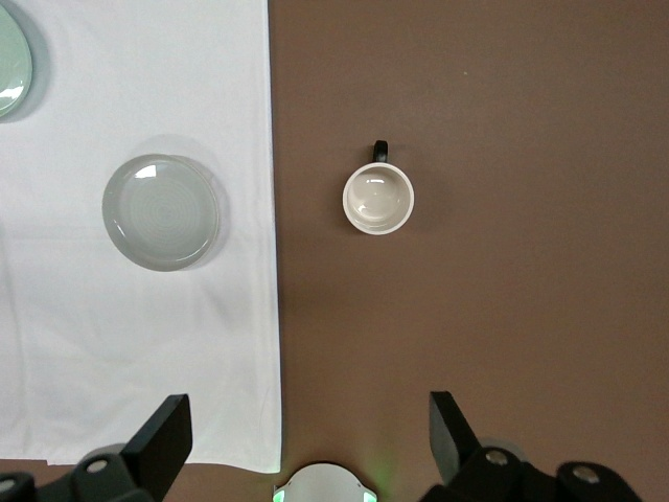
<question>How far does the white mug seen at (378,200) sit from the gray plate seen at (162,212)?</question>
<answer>0.343m</answer>
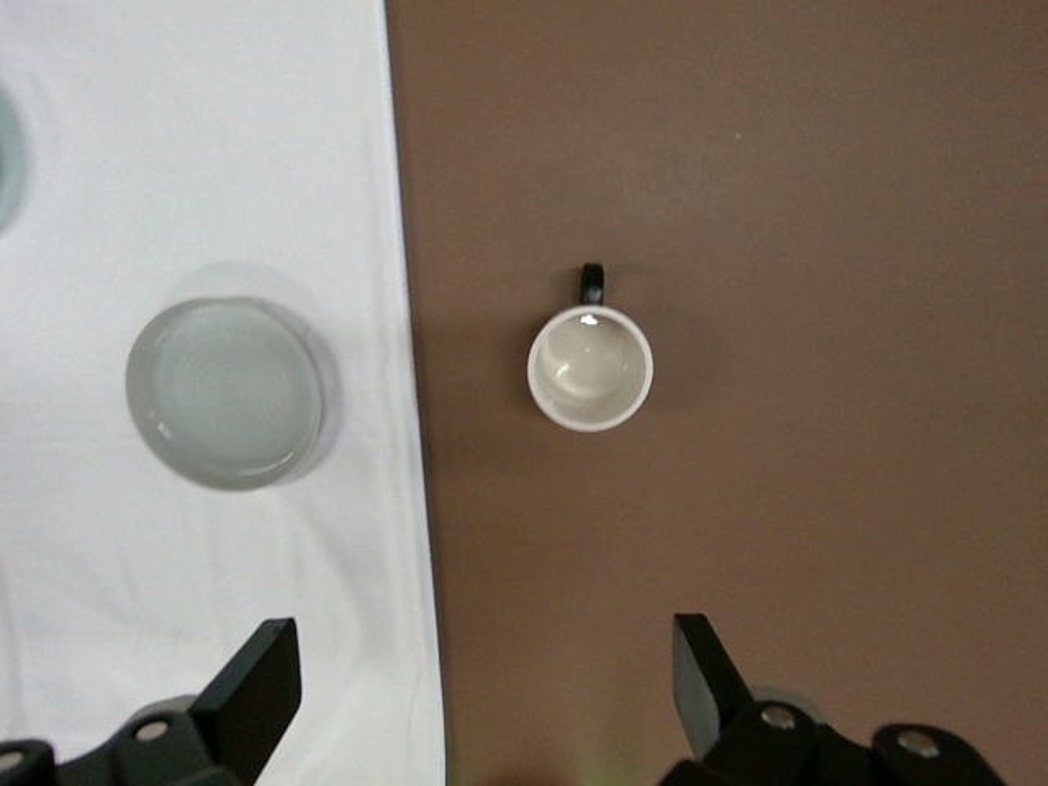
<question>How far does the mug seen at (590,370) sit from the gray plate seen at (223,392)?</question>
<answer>0.344m</answer>
